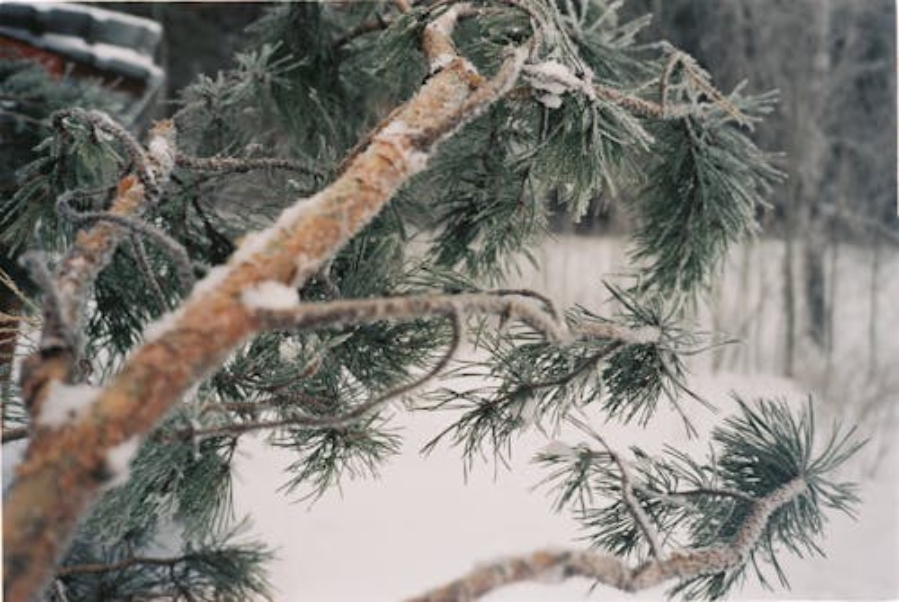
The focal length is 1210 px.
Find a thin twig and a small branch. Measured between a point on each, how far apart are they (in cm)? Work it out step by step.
Thin twig: pixel (326, 421), depth: about 104.7 cm
Small branch: pixel (412, 309), depth: about 97.1 cm
Gap in the image plane: about 12.4 cm
Depth gap = 104.7 - 97.1 = 7.6 cm
Distance = sqrt(gap in the image plane^2 + depth gap^2) = sqrt(12.4^2 + 7.6^2) = 14.5 cm
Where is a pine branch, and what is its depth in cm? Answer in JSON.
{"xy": [240, 164], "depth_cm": 140.9}
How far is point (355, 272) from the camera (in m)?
1.476
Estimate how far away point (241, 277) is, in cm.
98.6
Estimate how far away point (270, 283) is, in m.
0.990
